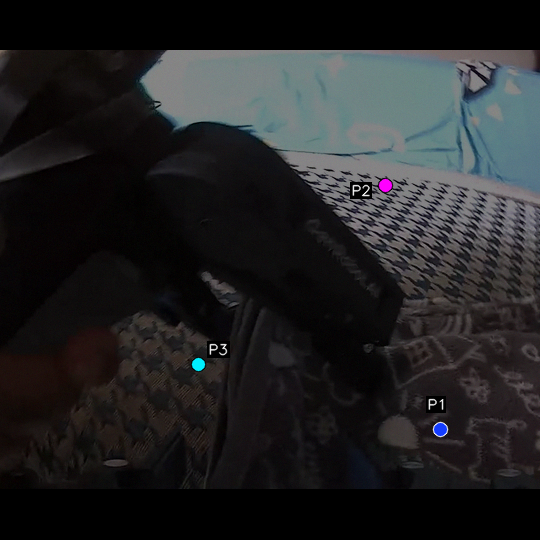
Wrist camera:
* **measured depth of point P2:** 523 mm
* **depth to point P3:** 251 mm
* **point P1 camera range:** 159 mm
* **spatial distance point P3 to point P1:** 144 mm
